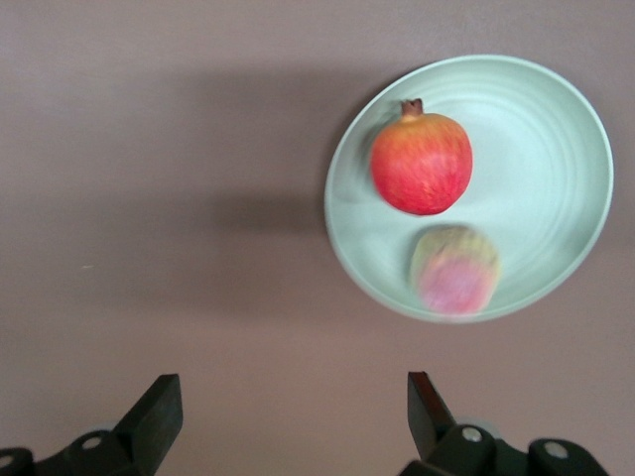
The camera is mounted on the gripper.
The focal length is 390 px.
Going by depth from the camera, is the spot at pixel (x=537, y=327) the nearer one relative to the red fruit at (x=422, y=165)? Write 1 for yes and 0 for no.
0
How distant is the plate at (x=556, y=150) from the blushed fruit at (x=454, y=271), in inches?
5.0 inches
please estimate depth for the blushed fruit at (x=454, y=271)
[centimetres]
29.8 centimetres
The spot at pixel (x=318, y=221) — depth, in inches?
14.3 inches
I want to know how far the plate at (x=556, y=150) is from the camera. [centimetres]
30.5 centimetres
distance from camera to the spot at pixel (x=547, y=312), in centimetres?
36.8 centimetres
